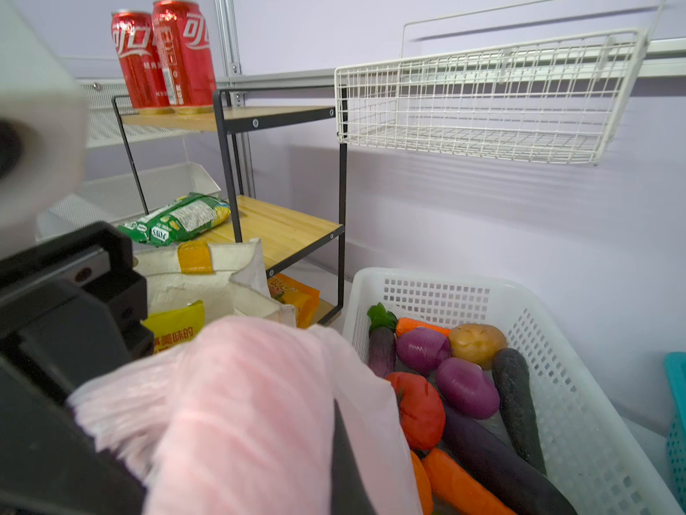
depth diff pixel (502, 89) - pixel (75, 418) (cm)	31.5
measured depth of pixel (311, 140) (cm)	64.3
estimated depth of pixel (519, 446) (cm)	34.6
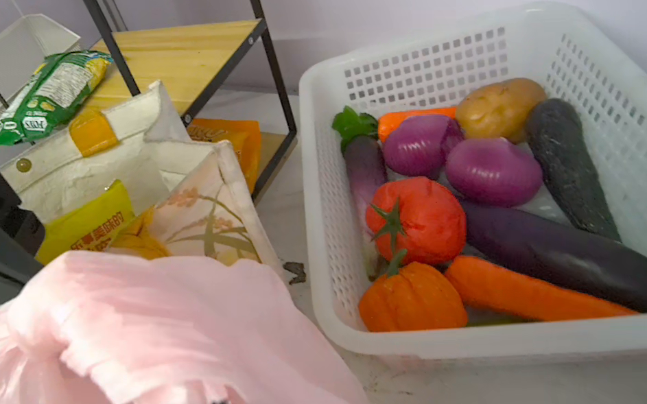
depth diff pixel (21, 66) - pixel (514, 93) (cm)	13.2
measured depth of pixel (68, 133) (cm)	36.9
estimated depth of pixel (281, 126) (cm)	67.2
